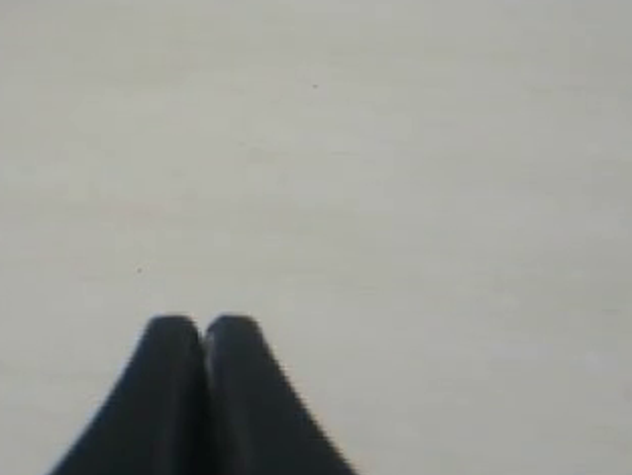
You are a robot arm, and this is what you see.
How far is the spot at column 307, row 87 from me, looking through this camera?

0.463 m

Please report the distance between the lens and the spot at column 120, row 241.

0.371 m

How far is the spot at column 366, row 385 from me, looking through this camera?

0.332 m

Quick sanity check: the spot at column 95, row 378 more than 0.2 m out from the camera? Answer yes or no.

Yes

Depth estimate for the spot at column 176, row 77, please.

0.459 m

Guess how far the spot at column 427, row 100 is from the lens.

0.463 m

